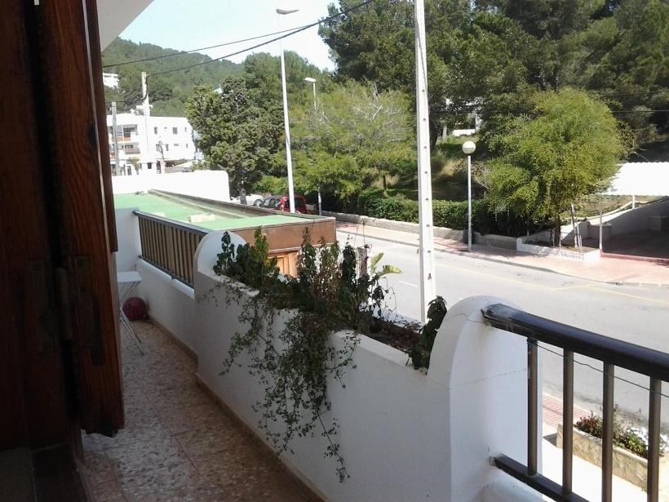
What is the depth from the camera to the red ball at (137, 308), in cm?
741.8
